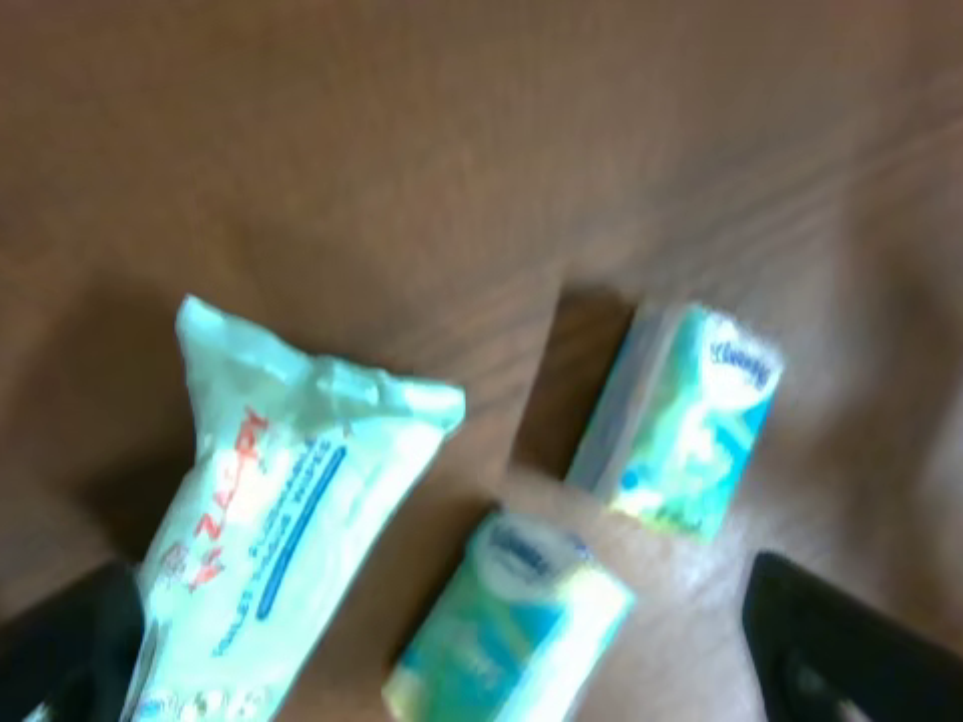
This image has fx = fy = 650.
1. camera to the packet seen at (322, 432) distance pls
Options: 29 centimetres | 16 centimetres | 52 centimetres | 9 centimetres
16 centimetres
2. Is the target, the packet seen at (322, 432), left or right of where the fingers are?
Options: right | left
left
